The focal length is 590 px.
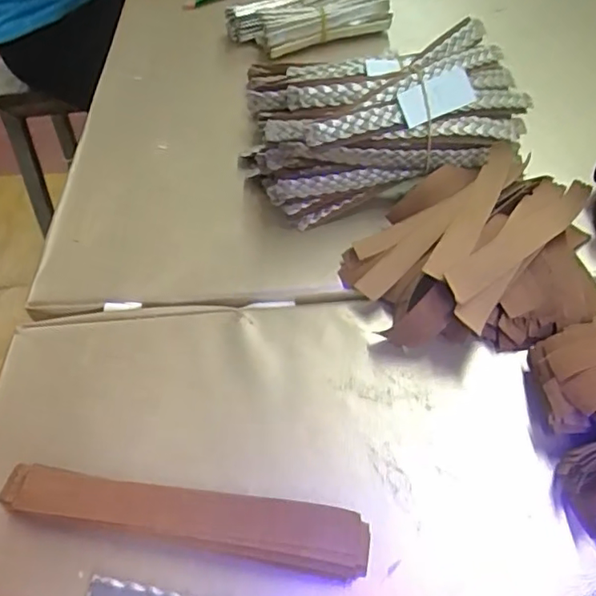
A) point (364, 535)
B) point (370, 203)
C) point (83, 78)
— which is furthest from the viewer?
point (83, 78)

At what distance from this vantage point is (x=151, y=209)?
0.426 meters

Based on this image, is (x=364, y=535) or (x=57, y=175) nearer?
(x=364, y=535)

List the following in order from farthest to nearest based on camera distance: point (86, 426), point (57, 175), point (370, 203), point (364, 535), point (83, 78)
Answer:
point (57, 175) > point (83, 78) > point (370, 203) > point (86, 426) > point (364, 535)

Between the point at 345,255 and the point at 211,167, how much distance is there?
0.444ft

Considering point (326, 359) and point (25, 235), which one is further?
point (25, 235)

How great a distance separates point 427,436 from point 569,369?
76 mm

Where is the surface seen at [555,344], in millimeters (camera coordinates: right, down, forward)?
(133, 24, 303)

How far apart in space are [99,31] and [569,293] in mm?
626

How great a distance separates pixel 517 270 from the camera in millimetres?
327

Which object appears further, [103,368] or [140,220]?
[140,220]

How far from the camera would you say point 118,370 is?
0.338 meters

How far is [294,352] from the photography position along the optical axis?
1.111 feet

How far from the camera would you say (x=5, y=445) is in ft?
1.022

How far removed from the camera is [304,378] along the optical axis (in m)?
0.328

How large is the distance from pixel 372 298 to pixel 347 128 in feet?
0.352

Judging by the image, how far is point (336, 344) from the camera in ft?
1.120

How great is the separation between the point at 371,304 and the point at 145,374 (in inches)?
5.44

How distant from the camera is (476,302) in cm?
31.6

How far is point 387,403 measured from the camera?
1.034ft

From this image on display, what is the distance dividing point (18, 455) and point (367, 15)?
0.444m

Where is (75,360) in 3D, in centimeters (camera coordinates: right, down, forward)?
(-13.1, 3.6, 34.5)

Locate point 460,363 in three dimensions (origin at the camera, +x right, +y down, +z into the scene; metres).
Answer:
(0.090, 0.036, 0.326)
